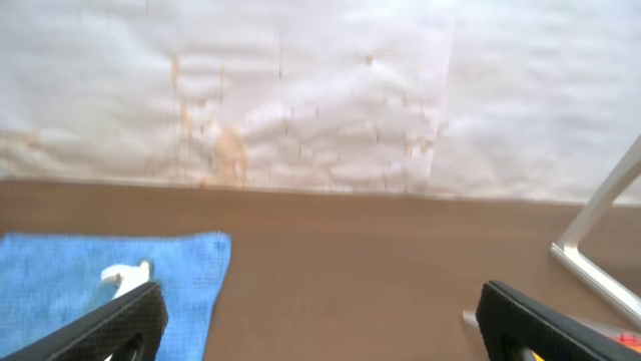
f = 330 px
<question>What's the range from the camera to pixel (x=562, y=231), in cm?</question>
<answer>Approximately 55.8 cm.</answer>
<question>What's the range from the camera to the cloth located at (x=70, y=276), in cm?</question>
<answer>Approximately 37.2 cm.</answer>
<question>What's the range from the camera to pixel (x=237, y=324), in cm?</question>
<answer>Approximately 33.3 cm.</answer>
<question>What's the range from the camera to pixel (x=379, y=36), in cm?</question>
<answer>Approximately 55.5 cm.</answer>
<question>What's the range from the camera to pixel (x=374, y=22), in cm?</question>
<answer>Approximately 54.7 cm.</answer>
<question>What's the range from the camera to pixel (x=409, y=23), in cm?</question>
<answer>Approximately 55.0 cm.</answer>
